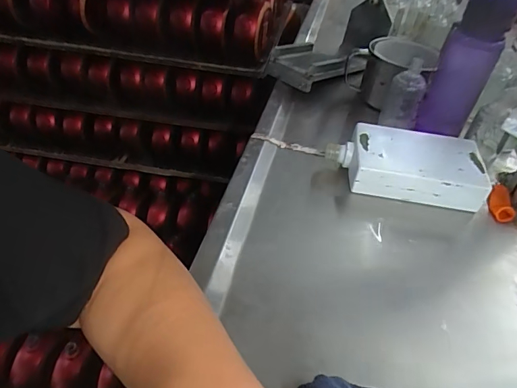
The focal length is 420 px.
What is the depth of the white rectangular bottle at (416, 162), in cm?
58.6
